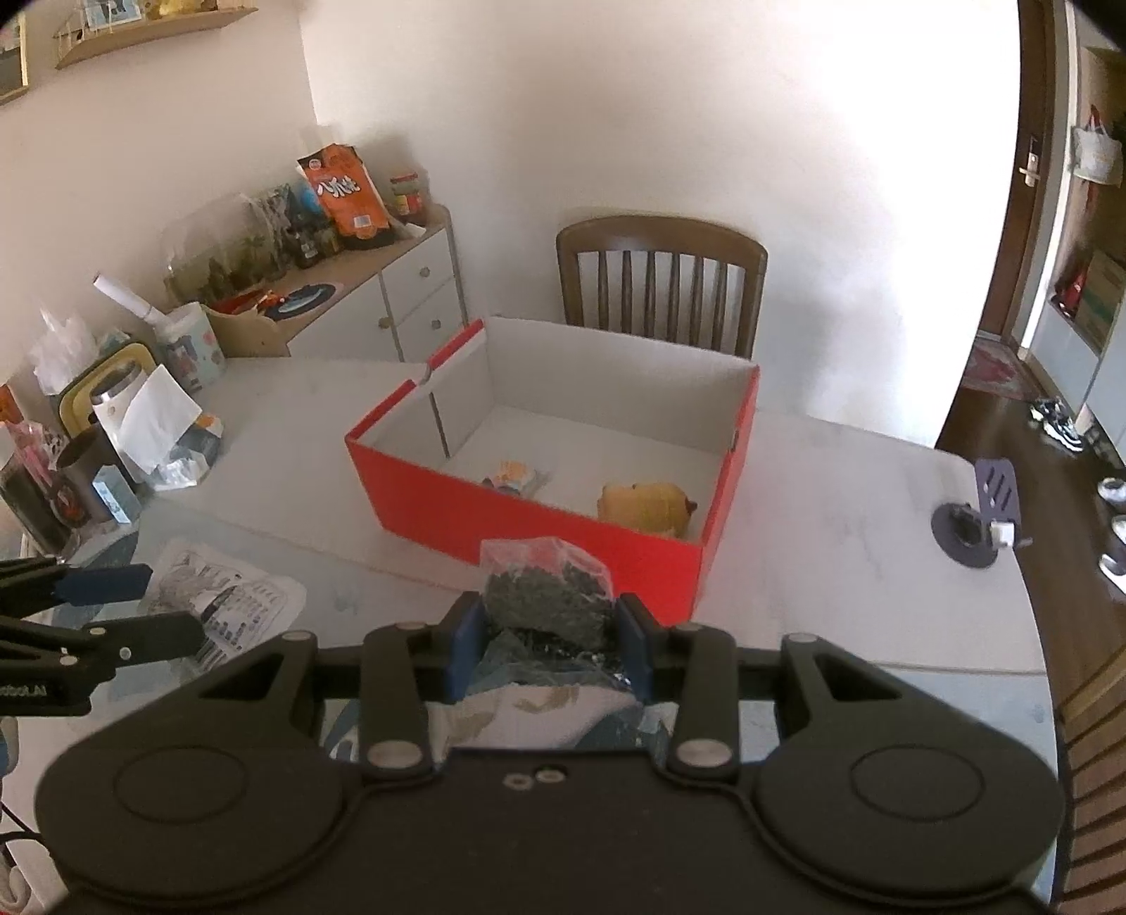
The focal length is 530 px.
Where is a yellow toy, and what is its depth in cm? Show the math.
Pixel: (644, 507)
Edge pixels: (599, 498), (692, 514)
Span in the image = √((692 − 599)² + (514 − 498)²) = 94 px
Real span ≈ 7.5 cm
Distance = focal length × real span ÷ span in the image = 530 × 7.5 ÷ 94 = 42.3 cm
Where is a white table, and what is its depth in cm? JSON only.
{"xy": [808, 507], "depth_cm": 43.4}
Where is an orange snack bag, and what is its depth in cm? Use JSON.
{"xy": [345, 197], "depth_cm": 94.3}
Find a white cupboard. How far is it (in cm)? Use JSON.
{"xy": [416, 296], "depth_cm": 108.9}
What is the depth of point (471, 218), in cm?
113.8
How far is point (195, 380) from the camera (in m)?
0.70
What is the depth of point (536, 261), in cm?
117.5
